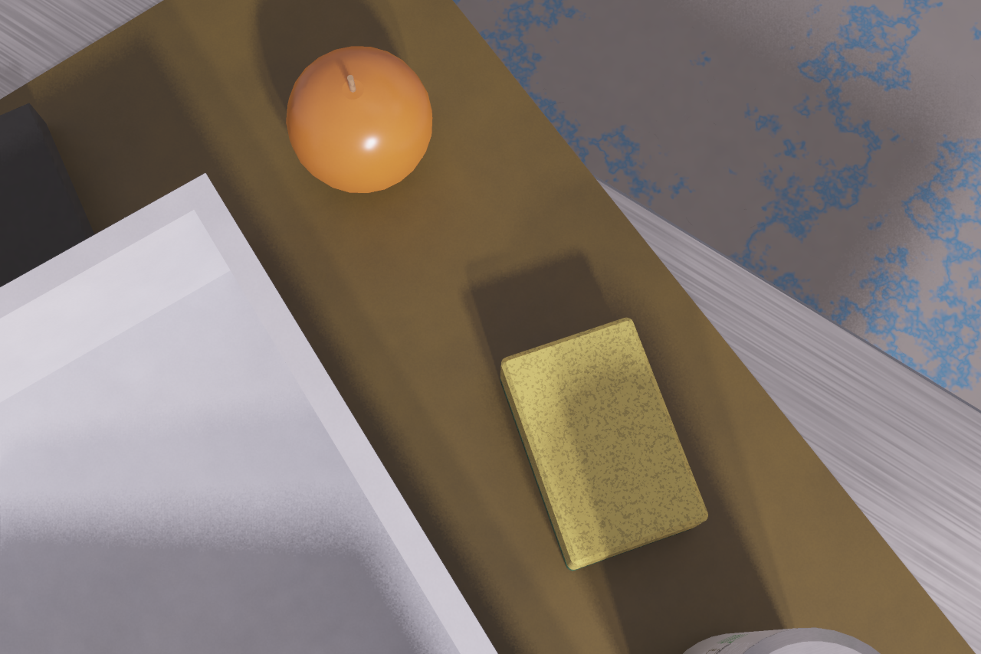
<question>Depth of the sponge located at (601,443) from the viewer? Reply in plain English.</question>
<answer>46.8 cm.</answer>
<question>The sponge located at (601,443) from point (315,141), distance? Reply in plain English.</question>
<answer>~16.9 cm</answer>
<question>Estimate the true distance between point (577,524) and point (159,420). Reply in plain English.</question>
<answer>About 18.1 cm.</answer>
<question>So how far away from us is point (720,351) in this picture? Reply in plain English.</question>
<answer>About 51.2 cm.</answer>
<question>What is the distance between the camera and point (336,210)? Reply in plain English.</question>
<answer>It's about 52.8 cm away.</answer>
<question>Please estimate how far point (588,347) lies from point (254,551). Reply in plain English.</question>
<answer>That's roughly 16.0 cm.</answer>
